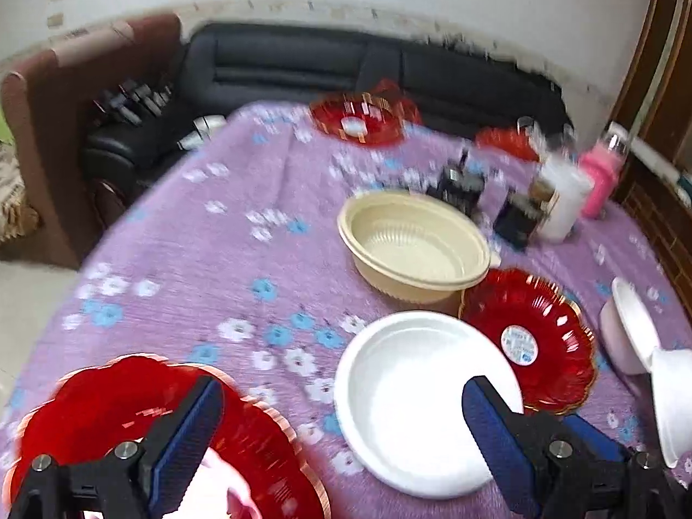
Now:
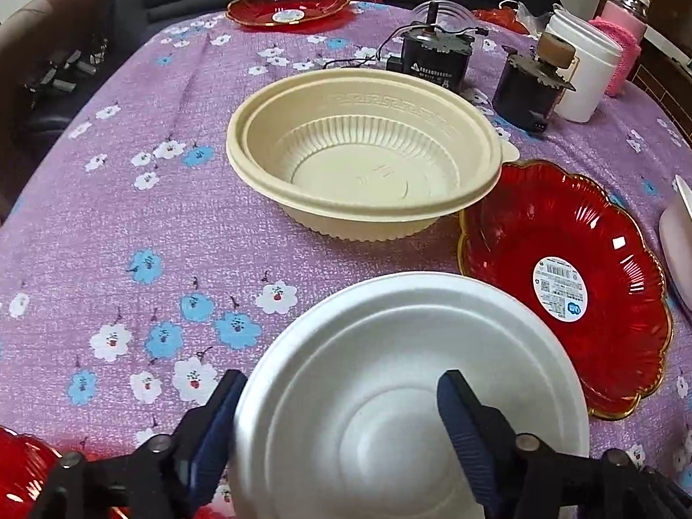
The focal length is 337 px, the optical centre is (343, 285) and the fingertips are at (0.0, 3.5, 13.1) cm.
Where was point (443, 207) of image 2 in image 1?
[453, 285]
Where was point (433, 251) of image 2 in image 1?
[444, 311]
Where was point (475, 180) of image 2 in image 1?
[472, 273]
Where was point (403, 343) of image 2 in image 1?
[423, 350]
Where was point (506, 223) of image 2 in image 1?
[487, 303]
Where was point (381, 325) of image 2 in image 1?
[414, 336]
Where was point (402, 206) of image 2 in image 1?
[430, 280]
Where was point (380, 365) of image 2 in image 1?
[414, 360]
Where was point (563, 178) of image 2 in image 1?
[528, 279]
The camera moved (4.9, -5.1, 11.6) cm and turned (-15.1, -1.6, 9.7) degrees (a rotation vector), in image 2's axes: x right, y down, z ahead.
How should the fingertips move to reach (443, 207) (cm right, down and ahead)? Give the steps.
Same point in image 1: (453, 285)
Lens distortion: small
With the camera's turn undone = (453, 285) rotated by (15.1, 1.6, -9.7) degrees = (459, 173)
Parallax in y = 173 - 207 = -34 px
Pixels from centre = 173 - 285 = -112 px
Depth = (focal length * move down - pixels from centre * move ahead) / parallax = (337 * (-5.1) - (-112) * 11.6) / (-34) = (-1718.7 - (-1299.2)) / (-34) = -419.5 / (-34) = 12.3 cm
Right of the camera ≈ 3.9 cm
Down from the camera ≈ -3.0 cm
From the fingertips = (right, down, depth) - fingertips = (3.9, -3.0, 12.3) - (0.0, 3.5, 13.1) = (3.9, -6.5, -0.8) cm
If I closed now, would that point be between the fingertips? no
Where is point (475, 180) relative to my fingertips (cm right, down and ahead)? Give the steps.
Same point in image 1: (472, 273)
Lens distortion: too large to triangulate
Depth ≈ 13.4 cm
Right of the camera ≈ 5.8 cm
Down from the camera ≈ -4.6 cm
From the fingertips = (right, down, depth) - fingertips = (5.8, -4.6, 13.4) - (0.0, 3.5, 13.1) = (5.8, -8.1, 0.3) cm
If I closed now, would that point be between the fingertips? no
